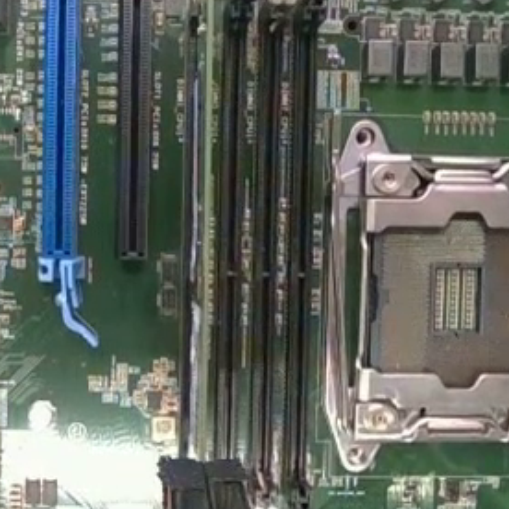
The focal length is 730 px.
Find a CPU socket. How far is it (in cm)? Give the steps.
Position in the image: (456, 318)
Edge pixels: (461, 157), (461, 439)
Size in the image = 439 - 157 = 282 px
Real size ≈ 8.3 cm
Distance = focal length · real size / size in the image = 730 · 8.3 / 282 = 21.5 cm
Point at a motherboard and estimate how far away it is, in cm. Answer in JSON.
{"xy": [299, 142], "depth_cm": 21.1}
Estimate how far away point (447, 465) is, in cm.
21.9
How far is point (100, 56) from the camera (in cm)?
21.0
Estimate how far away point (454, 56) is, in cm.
20.8
